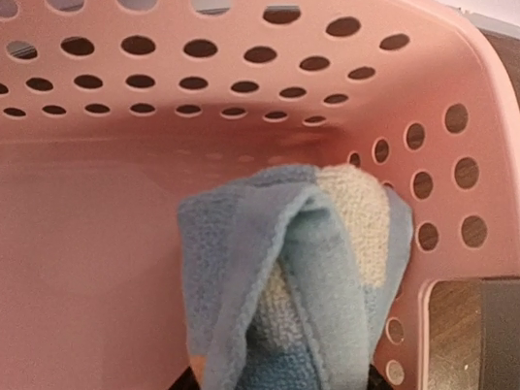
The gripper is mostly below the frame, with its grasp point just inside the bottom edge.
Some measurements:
Q1. How far is the pink basket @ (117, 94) from my fingertips, in m?
A1. Around 0.100 metres, I'd say.

Q2. by how far is the towel @ (297, 249) above or below the gripper axis in the wrist cam image
Use m.
A2. A correction of 0.054 metres up.

Q3. What side-to-side motion aligns the claw with the towel @ (297, 249), in m?
A3. About 0.003 metres to the right.

